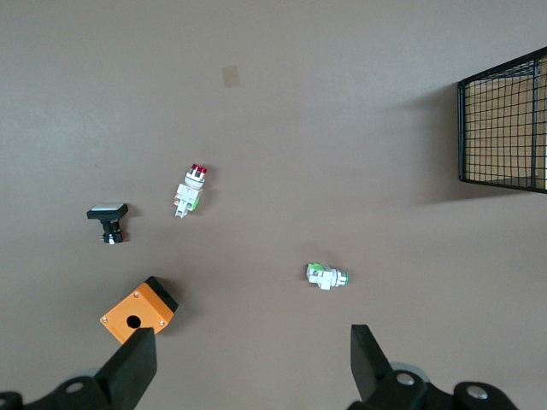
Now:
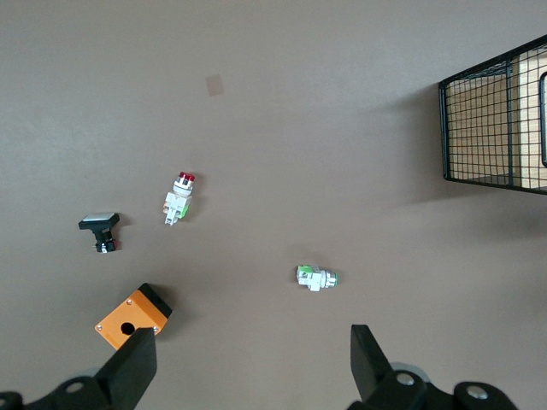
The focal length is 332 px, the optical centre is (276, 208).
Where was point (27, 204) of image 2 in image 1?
[34, 191]
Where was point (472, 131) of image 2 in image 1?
[492, 131]
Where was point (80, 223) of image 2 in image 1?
[89, 212]
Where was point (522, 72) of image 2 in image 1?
out of view
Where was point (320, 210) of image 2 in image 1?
[333, 208]
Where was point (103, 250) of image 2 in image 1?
[111, 241]
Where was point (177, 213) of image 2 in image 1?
[188, 205]
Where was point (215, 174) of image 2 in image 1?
[228, 167]
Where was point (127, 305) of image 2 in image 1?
[134, 297]
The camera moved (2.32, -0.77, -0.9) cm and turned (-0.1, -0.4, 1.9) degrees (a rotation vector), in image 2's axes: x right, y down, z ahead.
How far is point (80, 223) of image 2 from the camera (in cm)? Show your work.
In image 1: (89, 212)
Lens distortion: small
With the camera's turn undone = (89, 212) rotated by (0.1, 0.4, -1.9) degrees = (92, 218)
Parallax in x = 92 − 80 = 12 px
Pixels from centre = 92 − 276 = -184 px
Depth = (focal length × move right − pixels from centre × move ahead) / parallax = (332 × 2.32 − (-184) × (-0.9)) / 12 = (770.24 − 165.6) / 12 = 604.64 / 12 = 50.4 cm
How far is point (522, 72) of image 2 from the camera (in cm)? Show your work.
In image 1: out of view, so can't triangulate
Depth ≈ 36.5 cm
